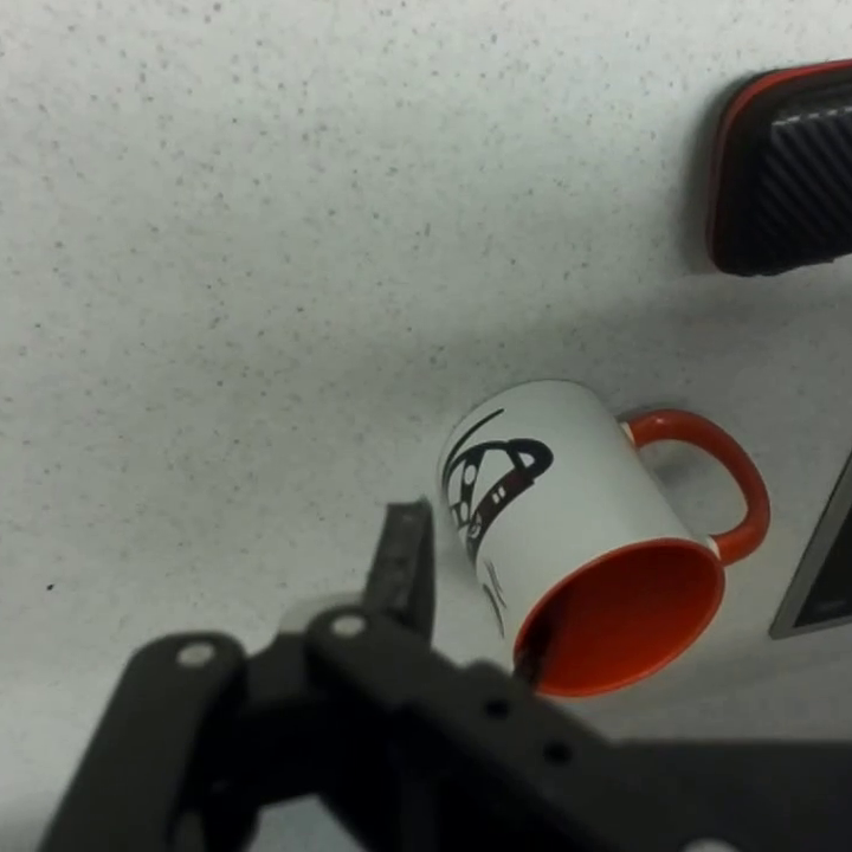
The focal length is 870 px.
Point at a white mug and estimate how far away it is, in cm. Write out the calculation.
Pixel: (611, 599)
Edges: (557, 380), (674, 658)
Apparent size = √((674 − 557)² + (658 − 380)²) = 302 px
True size ≈ 11.9 cm
Depth = focal length × true size / apparent size = 870 × 11.9 / 302 = 34.3 cm
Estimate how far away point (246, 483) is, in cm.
34.0
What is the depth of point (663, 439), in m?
0.377
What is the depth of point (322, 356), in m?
0.316
